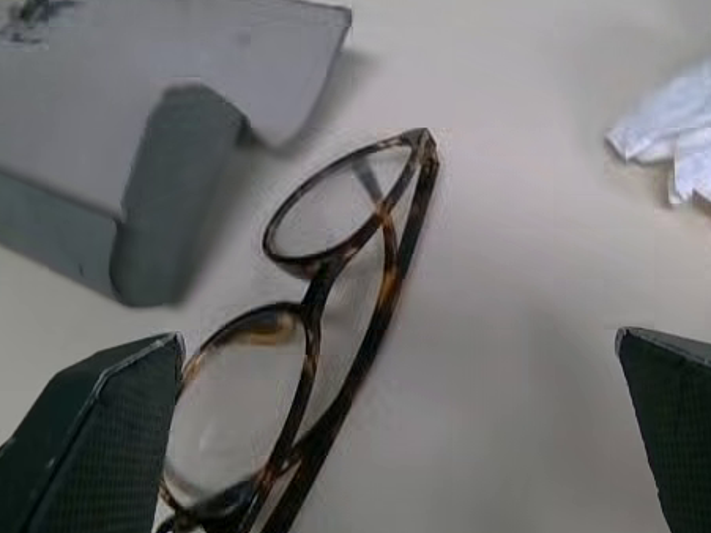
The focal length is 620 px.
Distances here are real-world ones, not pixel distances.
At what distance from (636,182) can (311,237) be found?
0.10 m

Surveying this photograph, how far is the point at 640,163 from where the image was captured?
7.99 inches

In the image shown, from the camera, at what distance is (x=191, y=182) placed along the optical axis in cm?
17.8

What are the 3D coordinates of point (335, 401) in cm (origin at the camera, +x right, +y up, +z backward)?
(-0.5, -3.5, -15.9)

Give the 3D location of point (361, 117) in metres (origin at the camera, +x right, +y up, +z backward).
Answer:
(0.002, 0.052, -0.222)

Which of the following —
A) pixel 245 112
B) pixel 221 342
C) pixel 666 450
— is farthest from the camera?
pixel 245 112

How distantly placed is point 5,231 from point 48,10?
13.0cm

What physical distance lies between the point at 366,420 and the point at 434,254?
0.06m

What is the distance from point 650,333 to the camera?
3.77 inches

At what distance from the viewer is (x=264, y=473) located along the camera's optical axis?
14.3 cm

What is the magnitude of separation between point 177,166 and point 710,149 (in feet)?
0.49

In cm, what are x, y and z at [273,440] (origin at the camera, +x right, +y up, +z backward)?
(-2.1, -4.5, -15.7)

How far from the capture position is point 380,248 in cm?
19.0

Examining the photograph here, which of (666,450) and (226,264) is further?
(226,264)

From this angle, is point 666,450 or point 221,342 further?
point 221,342

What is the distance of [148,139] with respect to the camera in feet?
0.56

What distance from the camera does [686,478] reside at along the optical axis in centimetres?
8.0

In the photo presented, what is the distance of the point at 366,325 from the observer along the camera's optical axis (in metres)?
0.17

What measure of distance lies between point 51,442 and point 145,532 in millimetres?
25

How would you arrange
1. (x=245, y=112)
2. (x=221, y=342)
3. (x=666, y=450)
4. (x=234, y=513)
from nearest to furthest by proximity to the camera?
1. (x=666, y=450)
2. (x=234, y=513)
3. (x=221, y=342)
4. (x=245, y=112)

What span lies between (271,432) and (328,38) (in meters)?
0.13

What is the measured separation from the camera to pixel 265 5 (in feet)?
0.74

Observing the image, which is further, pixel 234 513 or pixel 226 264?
pixel 226 264
